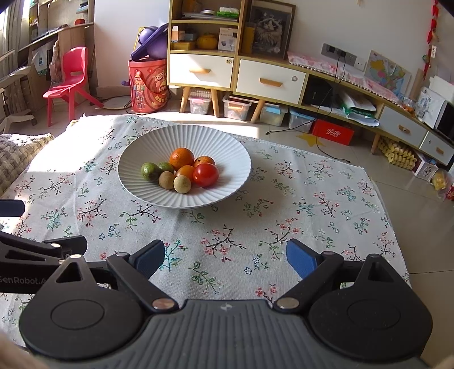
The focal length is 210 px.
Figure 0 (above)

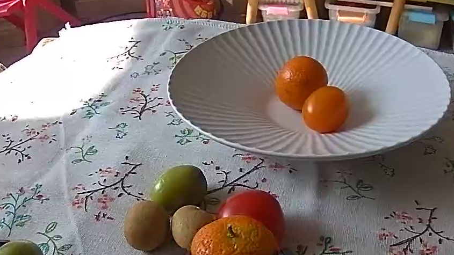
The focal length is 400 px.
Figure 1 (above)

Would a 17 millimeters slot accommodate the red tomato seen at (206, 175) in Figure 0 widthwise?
No
